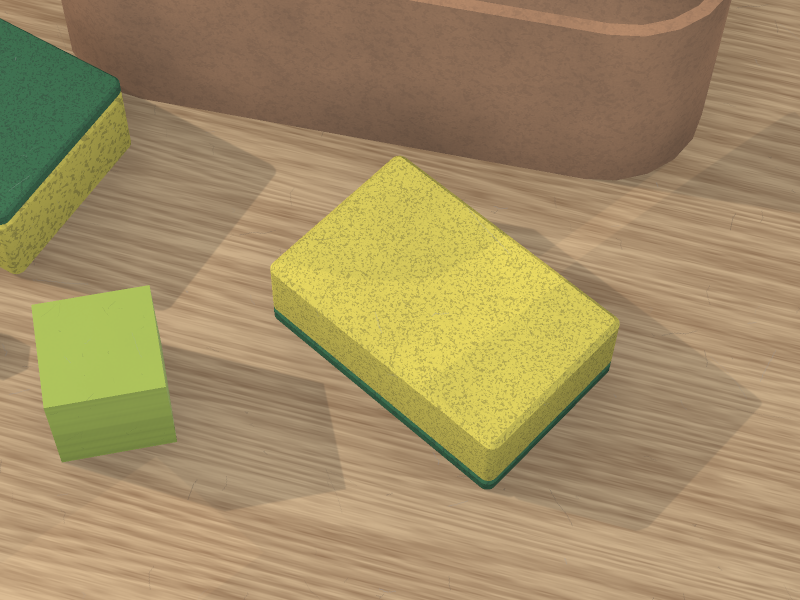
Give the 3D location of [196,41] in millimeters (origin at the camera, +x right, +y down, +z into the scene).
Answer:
(-76, -96, 670)

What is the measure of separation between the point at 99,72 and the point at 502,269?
168 millimetres

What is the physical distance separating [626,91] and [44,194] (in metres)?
0.213

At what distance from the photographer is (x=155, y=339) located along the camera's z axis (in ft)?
1.987

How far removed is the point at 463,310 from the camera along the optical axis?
0.620 metres

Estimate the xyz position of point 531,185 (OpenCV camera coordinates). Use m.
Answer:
(0.050, -0.044, 0.690)

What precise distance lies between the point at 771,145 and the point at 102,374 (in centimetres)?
27.8

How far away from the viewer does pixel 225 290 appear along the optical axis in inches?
26.12

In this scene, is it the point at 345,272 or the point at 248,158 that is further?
the point at 248,158

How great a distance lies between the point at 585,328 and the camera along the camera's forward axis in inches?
24.31

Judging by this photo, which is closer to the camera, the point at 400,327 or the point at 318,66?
the point at 400,327

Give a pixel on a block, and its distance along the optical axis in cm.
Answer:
(103, 373), 59.9 cm

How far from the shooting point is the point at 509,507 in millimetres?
619

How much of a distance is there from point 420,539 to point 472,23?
0.589ft

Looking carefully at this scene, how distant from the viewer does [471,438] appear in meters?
0.599

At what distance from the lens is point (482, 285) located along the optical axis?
626 mm

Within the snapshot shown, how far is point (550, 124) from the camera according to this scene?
66.7cm
